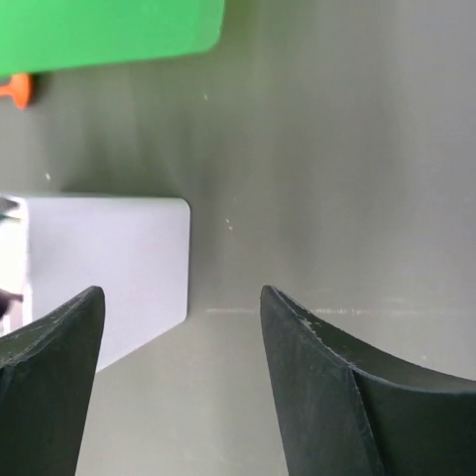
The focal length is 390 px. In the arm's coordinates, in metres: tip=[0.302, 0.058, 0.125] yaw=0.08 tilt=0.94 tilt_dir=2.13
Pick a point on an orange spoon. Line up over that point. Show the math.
Orange spoon: at (18, 88)
Where the gripper would land: (278, 263)
Offset right in the image ~ -0.231 m
Offset up in the image ~ 0.139 m
Image right, in the arm's axes = (cos(yaw), sin(yaw)) = (cos(0.08), sin(0.08)) = (0.997, 0.080)
Image up, in the arm's axes = (-sin(yaw), cos(yaw)) = (-0.080, 0.997)
Move = offset right * image right + offset up * image up = -0.231 * (0.997, 0.080) + 0.139 * (-0.080, 0.997) = (-0.241, 0.120) m
New position = tip + move = (0.302, 0.058) + (-0.241, 0.120) = (0.061, 0.178) m
Distance to move = sqrt((-0.241)**2 + 0.120**2) = 0.269 m
Already lined up (within 0.02 m)? 0.269 >= 0.02, so no
